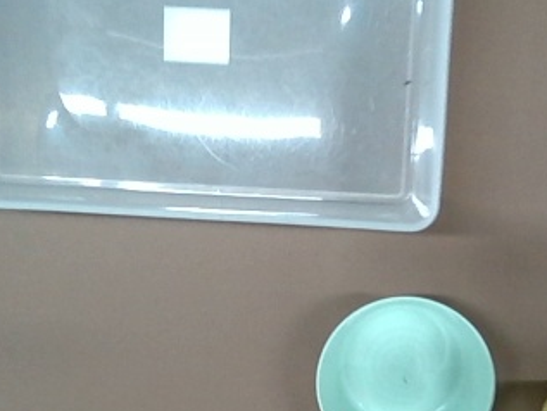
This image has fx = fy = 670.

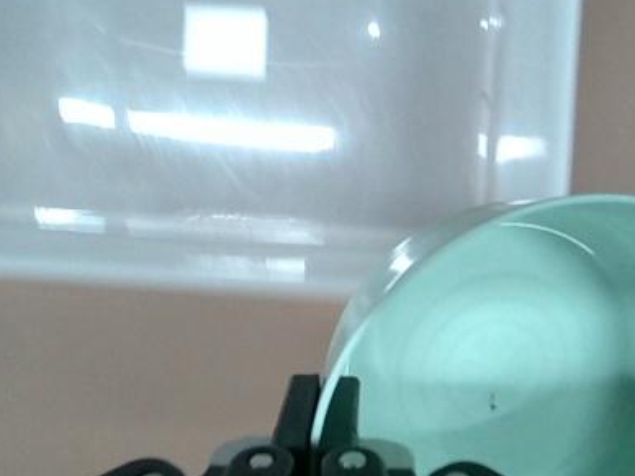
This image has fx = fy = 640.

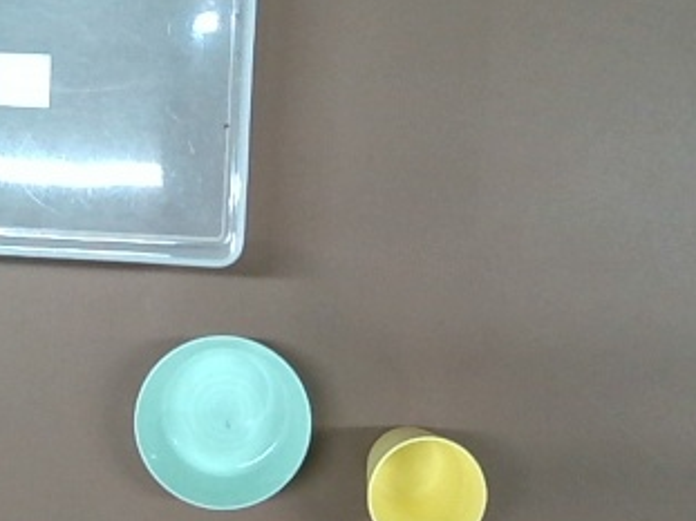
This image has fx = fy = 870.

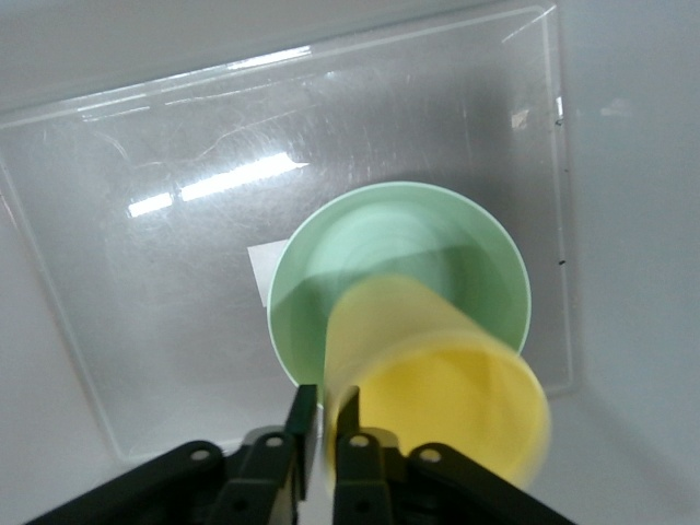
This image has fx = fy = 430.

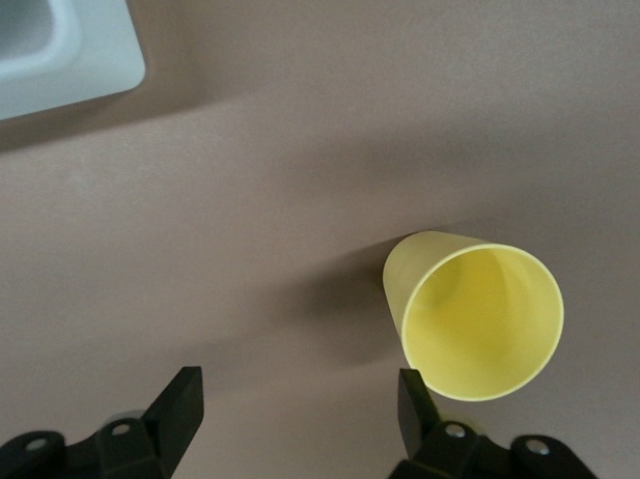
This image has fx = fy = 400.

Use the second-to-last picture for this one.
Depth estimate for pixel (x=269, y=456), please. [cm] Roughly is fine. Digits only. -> 11
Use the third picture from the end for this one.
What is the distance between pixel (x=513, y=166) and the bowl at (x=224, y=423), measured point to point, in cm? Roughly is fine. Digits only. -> 27
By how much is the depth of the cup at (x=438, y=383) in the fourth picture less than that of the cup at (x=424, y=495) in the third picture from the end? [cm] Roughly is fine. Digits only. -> 39
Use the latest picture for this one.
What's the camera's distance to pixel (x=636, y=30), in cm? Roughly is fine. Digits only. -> 24
